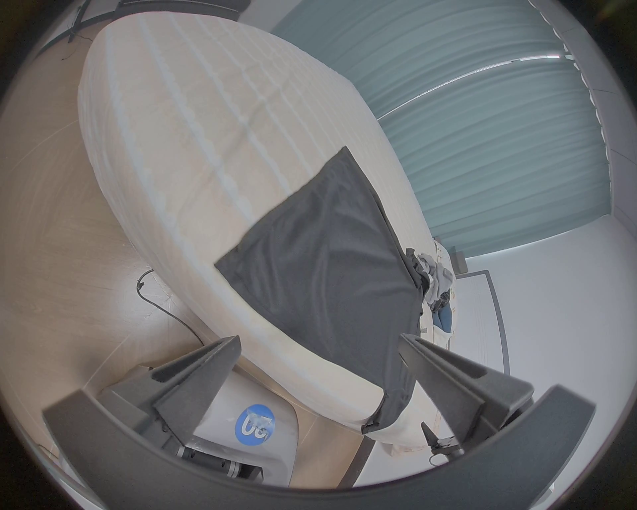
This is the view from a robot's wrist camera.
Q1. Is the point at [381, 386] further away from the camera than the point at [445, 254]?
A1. no

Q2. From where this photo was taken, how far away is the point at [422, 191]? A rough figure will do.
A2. Maybe 1453 millimetres.

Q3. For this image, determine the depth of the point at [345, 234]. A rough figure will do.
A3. That's 304 millimetres.

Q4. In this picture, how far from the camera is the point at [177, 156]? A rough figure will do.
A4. Roughly 133 millimetres from the viewpoint.

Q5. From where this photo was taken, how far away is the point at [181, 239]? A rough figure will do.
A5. The point at [181, 239] sits about 137 millimetres away.

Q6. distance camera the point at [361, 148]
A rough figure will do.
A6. Looks like 513 millimetres.

